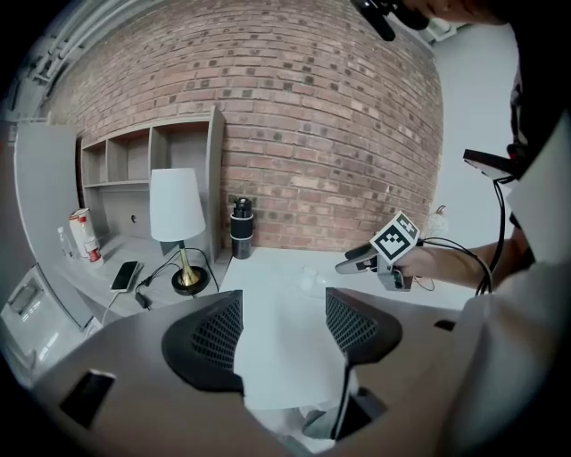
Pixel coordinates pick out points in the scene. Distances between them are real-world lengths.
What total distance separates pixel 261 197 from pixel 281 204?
9.4cm

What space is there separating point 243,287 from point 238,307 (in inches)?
15.04

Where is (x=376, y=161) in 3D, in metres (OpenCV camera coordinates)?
(0.469, -0.333, 0.566)

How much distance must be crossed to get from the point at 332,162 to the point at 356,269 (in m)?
0.478

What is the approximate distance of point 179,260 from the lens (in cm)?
49.3

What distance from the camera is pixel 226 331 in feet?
0.218

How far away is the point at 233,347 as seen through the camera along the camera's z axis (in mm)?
71

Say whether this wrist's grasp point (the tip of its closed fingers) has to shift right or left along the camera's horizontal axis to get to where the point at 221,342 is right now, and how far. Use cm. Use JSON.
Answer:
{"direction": "left", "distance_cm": 4.5}

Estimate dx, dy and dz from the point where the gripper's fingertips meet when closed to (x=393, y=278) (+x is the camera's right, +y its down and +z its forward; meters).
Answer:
(0.229, 0.059, 0.127)

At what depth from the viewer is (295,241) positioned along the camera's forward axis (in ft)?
2.251

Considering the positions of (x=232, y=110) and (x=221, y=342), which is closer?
(x=221, y=342)

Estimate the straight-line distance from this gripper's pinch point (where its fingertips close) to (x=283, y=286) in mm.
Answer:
376

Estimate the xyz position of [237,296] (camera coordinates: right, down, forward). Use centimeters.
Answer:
(-3.2, 4.8, 8.4)

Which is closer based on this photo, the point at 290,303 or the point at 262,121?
the point at 290,303

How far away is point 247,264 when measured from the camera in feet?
1.752

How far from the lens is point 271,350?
24.9 cm

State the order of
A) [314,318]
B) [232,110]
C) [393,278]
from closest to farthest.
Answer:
1. [393,278]
2. [314,318]
3. [232,110]

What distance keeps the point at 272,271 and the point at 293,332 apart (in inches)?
9.84

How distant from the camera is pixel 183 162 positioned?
18.44 inches

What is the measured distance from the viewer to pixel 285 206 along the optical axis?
613 millimetres

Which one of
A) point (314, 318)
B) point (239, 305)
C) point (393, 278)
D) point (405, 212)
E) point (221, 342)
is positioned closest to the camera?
point (221, 342)

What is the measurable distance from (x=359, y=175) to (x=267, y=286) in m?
0.646

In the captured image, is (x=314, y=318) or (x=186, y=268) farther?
(x=186, y=268)

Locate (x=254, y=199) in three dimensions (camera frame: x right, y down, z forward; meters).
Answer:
(-0.133, -0.122, 0.588)

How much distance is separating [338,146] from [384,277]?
55.1 cm

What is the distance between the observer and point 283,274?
512 millimetres

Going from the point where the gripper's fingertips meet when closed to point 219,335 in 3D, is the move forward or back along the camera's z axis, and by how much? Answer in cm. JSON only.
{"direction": "back", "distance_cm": 5.0}
